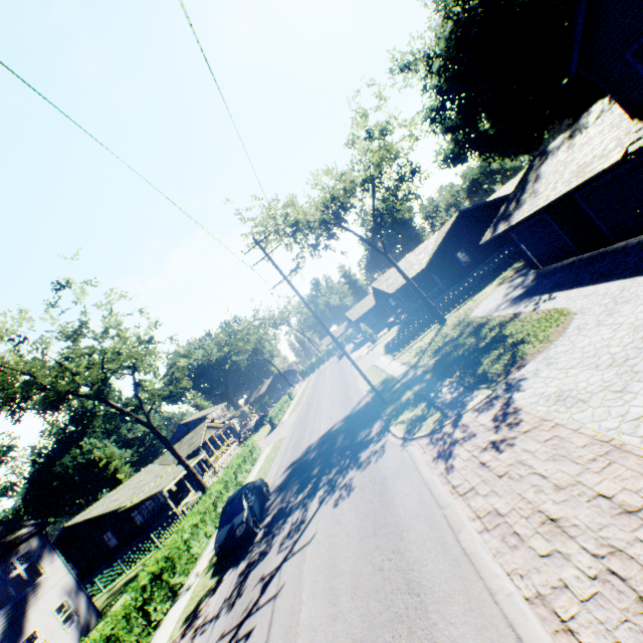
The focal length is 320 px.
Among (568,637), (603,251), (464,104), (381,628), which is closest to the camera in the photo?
(568,637)

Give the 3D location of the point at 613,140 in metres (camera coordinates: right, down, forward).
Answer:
(11.23, -6.98, 12.37)

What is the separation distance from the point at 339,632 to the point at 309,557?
3.40m

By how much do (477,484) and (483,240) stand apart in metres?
18.0

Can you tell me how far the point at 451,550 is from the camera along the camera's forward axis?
6.49m

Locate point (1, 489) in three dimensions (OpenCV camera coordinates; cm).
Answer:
(-4840, 2545, 4862)

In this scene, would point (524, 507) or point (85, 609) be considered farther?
point (85, 609)

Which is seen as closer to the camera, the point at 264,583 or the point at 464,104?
the point at 264,583

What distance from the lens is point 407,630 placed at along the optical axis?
5.68 meters

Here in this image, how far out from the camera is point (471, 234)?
108ft

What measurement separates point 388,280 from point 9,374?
3301 centimetres

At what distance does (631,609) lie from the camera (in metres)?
3.89

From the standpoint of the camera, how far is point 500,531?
6031mm

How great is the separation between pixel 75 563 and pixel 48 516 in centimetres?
4604

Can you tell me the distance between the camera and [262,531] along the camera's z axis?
14.4 m

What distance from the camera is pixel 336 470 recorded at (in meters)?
14.6

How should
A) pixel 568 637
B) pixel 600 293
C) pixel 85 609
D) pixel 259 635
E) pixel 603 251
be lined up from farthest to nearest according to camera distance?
pixel 85 609, pixel 603 251, pixel 600 293, pixel 259 635, pixel 568 637

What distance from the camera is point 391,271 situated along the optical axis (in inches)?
1469

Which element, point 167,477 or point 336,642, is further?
point 167,477

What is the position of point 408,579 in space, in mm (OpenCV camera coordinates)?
(1788, 5301, 6613)

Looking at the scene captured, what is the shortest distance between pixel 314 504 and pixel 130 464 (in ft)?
232

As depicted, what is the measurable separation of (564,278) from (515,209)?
212 inches

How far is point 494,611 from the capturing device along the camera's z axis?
496 cm
